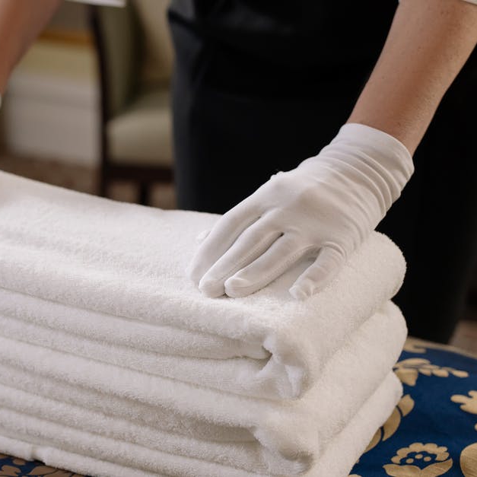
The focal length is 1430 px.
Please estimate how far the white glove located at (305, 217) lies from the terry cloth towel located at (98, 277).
~17.6 centimetres
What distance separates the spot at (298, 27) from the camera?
~153.6 centimetres
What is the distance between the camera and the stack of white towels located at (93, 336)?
~113.4 centimetres
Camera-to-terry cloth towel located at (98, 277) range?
~113.1 centimetres
